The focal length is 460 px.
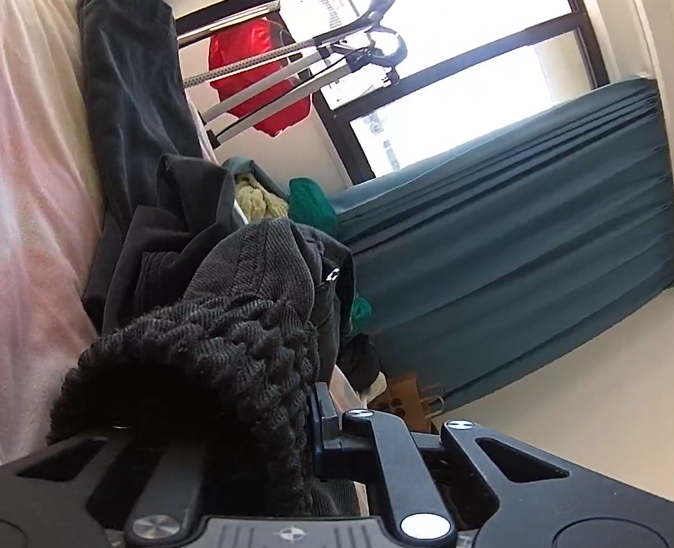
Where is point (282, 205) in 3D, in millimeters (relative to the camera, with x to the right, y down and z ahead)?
(-190, -241, 1607)

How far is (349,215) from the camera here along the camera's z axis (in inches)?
71.46

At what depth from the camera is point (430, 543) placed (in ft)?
0.188

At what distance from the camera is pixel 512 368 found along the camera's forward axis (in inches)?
91.84

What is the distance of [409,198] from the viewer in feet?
5.992

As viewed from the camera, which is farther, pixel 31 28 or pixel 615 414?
pixel 615 414

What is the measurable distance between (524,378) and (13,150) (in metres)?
2.554

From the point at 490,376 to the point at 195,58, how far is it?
6.749 feet

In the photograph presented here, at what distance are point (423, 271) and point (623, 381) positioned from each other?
1241 millimetres

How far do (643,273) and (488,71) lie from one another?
56.33 inches

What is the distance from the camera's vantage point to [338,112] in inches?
72.67

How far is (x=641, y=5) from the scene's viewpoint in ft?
4.925

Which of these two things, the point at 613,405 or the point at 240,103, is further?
the point at 613,405

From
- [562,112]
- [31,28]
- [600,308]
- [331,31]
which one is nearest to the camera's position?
[31,28]

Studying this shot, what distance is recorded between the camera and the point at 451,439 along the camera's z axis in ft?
0.299

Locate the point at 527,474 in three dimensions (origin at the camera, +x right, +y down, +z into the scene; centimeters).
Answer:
(3.9, 3.9, 7.9)

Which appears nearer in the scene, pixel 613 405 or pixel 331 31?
pixel 331 31

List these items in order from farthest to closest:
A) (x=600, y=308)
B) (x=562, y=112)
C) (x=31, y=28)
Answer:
(x=600, y=308) > (x=562, y=112) > (x=31, y=28)

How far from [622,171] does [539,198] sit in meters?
0.523

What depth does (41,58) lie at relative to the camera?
0.878 ft

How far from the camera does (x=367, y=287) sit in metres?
1.988

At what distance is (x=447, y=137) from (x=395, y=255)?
58.2 centimetres

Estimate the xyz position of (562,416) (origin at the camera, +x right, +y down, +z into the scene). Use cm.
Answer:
(114.3, 69.7, 203.0)
